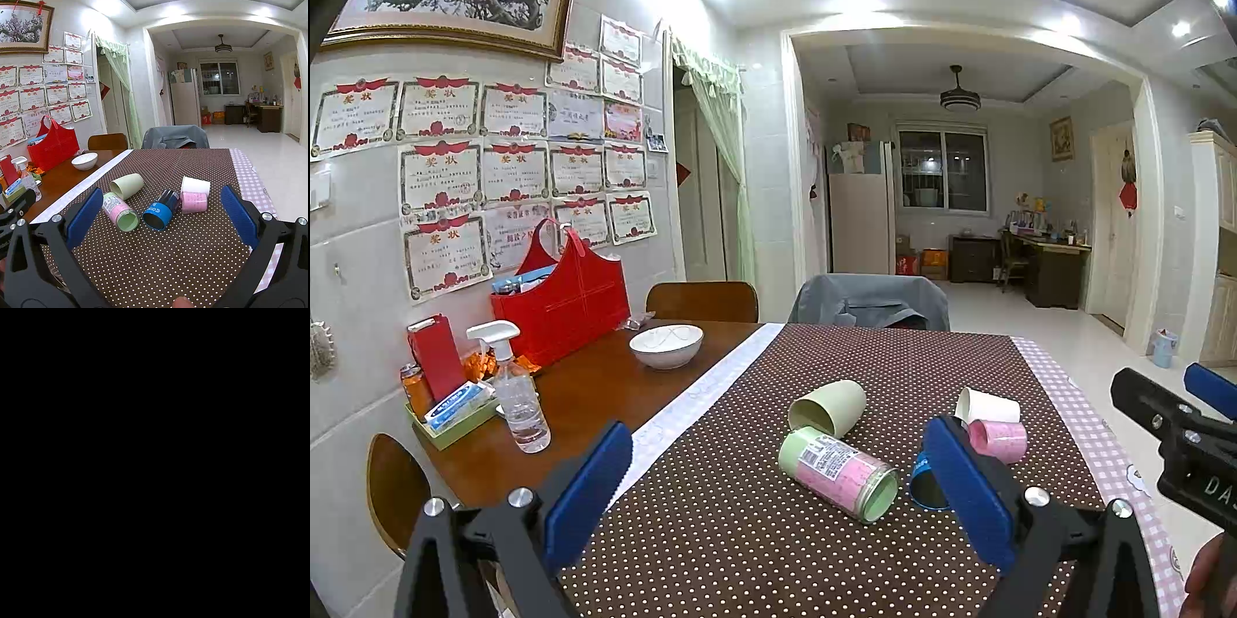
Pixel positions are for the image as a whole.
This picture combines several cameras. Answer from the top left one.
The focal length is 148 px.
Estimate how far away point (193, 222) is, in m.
0.35
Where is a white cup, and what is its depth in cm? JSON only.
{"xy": [194, 184], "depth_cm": 41.5}
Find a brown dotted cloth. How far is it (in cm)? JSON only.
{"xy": [161, 255], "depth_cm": 25.8}
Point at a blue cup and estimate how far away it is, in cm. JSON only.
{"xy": [161, 210], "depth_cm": 33.0}
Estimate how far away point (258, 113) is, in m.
3.35
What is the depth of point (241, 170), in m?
0.54
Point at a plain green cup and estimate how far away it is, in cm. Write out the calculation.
Position in the image: (128, 184)
Endpoints: (123, 176), (132, 196)
Apparent size = √((132 - 123)² + (196 - 176)²) = 22 px
Real size ≈ 7.4 cm
Depth = focal length · real size / apparent size = 148 · 7.4 / 22 = 49.8 cm
